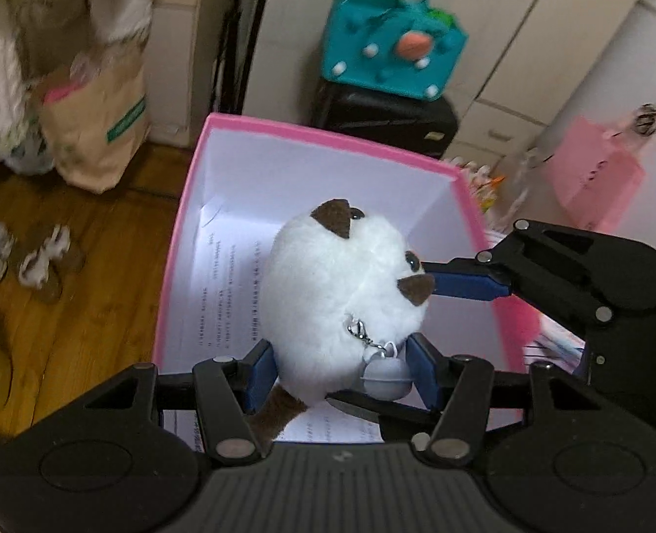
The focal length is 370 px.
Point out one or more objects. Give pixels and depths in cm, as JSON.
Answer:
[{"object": "teal felt bag", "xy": [395, 46], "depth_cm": 65.1}, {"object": "pink bag", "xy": [591, 179], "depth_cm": 81.4}, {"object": "white plush toy", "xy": [336, 297], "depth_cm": 14.4}, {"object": "black case", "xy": [385, 115], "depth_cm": 77.5}, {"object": "brown paper bag", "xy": [95, 120], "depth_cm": 68.2}, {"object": "pink box", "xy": [326, 140], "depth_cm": 24.5}]

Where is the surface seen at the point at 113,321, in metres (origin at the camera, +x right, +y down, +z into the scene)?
(-0.560, 0.146, 0.835)

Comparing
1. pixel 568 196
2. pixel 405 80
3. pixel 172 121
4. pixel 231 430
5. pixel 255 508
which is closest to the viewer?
pixel 255 508

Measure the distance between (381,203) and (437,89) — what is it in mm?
613

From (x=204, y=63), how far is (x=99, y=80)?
16.63 inches

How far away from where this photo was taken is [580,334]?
133 mm

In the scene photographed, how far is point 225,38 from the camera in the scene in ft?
3.162

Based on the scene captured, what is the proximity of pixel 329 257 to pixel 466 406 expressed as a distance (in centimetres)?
8.6

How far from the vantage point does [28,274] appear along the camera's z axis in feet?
2.430

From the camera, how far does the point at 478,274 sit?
0.544 ft

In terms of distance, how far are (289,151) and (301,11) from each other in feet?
2.322

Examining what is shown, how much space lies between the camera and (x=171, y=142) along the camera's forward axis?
1.153 m

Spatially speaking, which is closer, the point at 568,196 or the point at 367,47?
the point at 367,47

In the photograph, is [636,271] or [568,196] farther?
[568,196]

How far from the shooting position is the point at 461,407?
74 mm

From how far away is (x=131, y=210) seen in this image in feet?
3.274

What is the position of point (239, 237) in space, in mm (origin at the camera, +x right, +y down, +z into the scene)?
(-74, -24, 300)

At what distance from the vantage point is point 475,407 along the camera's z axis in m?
0.073
